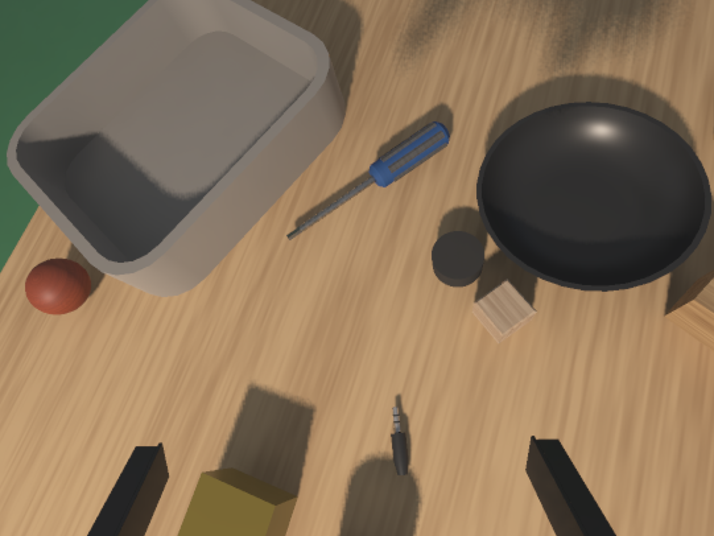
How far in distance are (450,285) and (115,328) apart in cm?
23.3

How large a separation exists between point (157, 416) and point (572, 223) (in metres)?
0.283

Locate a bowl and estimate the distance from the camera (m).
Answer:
[594, 196], 0.282 m

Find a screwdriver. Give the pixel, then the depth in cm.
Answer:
(391, 167), 29.9 cm

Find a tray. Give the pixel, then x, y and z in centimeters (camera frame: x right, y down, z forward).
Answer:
[178, 134], at (-14.4, -10.9, 36.5)

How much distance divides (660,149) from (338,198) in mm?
194

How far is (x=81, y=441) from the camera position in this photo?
0.297 meters

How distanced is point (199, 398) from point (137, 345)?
62 mm

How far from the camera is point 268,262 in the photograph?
0.314 m

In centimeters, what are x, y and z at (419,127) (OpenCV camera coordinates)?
(4.4, -10.0, 32.6)

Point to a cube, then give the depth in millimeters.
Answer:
[503, 310], 251 millimeters

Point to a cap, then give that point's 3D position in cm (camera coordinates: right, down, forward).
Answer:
(457, 259), at (5.8, -0.5, 27.2)

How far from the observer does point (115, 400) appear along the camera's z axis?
30.2cm

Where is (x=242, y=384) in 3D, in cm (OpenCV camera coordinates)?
(-7.2, 7.3, 28.9)

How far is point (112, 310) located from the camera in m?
0.325

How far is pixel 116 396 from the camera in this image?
30.3 cm

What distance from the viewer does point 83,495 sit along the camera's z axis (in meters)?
0.285

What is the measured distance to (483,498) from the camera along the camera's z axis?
245 millimetres

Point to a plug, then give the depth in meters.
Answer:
(399, 445), 0.253 meters

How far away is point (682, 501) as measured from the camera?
0.754 feet
